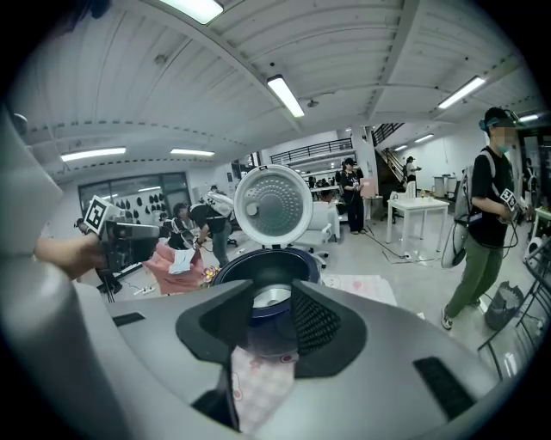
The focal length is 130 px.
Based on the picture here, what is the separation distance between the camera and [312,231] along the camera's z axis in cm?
198.4

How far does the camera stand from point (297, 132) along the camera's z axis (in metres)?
3.402

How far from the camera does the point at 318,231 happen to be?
1.930 meters

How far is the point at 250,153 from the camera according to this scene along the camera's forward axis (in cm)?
424.5

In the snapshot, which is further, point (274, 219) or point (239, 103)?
point (239, 103)

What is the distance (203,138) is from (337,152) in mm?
3409

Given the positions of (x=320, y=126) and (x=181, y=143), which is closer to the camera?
(x=181, y=143)

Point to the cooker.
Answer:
(268, 262)

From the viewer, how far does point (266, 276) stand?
1.367 ft

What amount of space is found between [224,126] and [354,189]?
3157 millimetres

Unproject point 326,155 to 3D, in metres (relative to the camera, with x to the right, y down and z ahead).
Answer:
(1.292, -1.599, 2.952)

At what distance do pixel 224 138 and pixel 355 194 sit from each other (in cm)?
358.9

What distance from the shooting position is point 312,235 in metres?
1.857

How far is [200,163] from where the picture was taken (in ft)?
14.260

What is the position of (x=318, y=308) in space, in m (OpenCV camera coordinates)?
(0.029, 0.059, 0.073)

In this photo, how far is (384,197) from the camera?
281.0 cm

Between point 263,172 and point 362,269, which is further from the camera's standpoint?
point 362,269

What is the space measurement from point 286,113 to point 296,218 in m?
2.815
